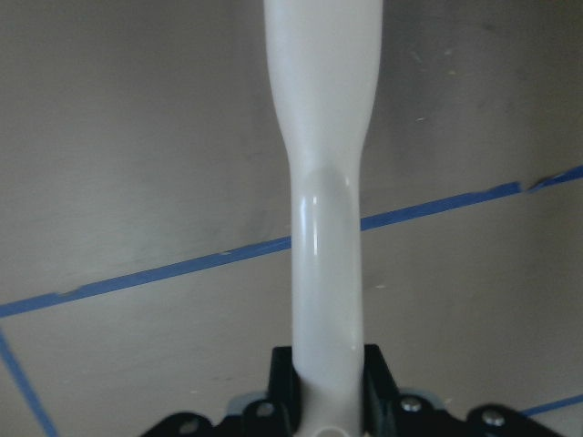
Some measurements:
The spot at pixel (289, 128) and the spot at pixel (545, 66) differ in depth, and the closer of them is the spot at pixel (289, 128).
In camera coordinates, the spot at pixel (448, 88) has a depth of 0.278 metres.
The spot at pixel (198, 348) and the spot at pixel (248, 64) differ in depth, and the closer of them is the spot at pixel (248, 64).
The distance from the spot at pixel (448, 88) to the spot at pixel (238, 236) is 0.174 metres.
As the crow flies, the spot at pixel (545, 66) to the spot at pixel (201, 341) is 0.315 metres.
